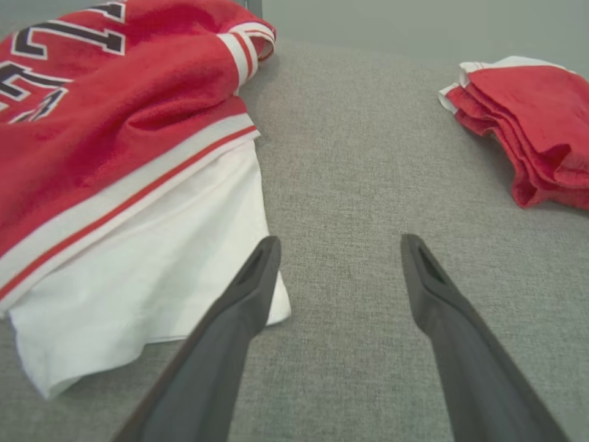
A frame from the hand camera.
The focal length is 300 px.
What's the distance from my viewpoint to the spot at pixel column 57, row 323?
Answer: 12.3 cm
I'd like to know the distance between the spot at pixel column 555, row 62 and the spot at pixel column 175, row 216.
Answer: 80.9 cm
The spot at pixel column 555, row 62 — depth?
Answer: 56.5 cm
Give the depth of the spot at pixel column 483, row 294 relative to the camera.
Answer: 15.5 cm
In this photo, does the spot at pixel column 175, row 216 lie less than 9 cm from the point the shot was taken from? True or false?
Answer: false
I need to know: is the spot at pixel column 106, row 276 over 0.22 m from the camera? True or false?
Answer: false
